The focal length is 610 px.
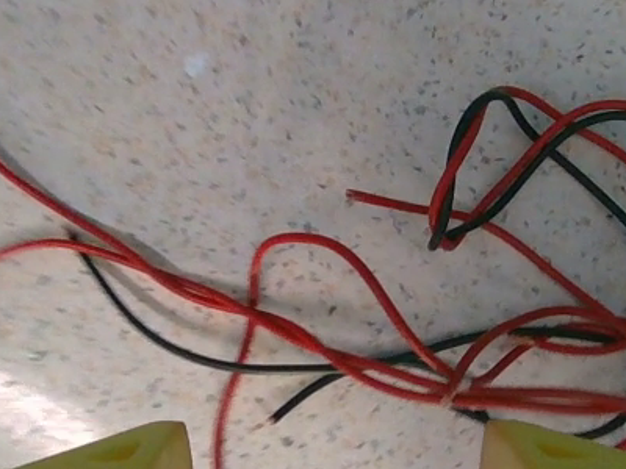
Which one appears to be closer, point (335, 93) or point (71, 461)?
point (71, 461)

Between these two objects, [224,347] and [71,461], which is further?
[224,347]

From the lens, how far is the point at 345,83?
0.219 metres

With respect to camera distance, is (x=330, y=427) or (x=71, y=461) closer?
(x=71, y=461)

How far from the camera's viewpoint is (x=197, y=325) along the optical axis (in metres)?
0.218

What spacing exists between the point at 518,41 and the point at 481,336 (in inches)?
4.16

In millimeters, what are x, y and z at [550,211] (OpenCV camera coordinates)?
(83, -8, 213)

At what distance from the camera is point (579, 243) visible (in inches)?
8.34

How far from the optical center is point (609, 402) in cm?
18.8

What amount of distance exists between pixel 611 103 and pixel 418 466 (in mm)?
139

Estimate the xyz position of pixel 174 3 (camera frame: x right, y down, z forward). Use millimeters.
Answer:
(-51, -85, 223)

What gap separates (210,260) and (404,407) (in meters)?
0.085

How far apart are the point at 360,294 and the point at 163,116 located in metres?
0.095

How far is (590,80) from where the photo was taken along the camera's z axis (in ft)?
0.702

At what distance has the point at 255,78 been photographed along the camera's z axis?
0.221 metres

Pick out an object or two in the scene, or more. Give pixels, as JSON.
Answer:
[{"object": "cables", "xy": [449, 391]}]

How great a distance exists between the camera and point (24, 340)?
0.221 m

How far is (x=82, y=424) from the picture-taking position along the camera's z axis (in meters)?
0.219
